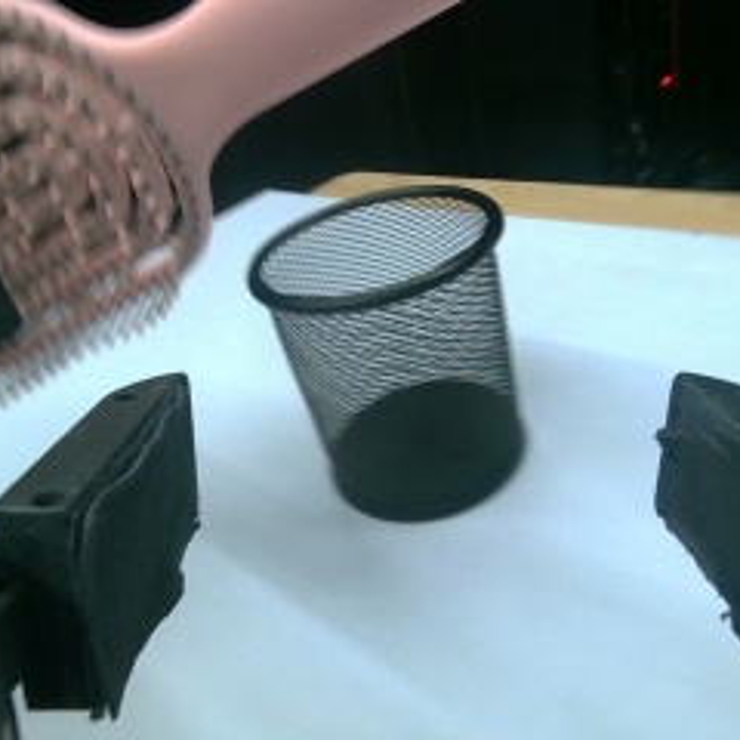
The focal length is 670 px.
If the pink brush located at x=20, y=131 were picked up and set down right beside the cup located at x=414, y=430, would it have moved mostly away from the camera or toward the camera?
away from the camera
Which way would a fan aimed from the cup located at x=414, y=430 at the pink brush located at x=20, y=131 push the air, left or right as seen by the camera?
left
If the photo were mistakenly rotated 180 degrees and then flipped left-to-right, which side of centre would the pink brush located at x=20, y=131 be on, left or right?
left
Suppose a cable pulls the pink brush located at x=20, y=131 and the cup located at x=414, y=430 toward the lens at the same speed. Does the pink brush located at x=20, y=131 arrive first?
yes
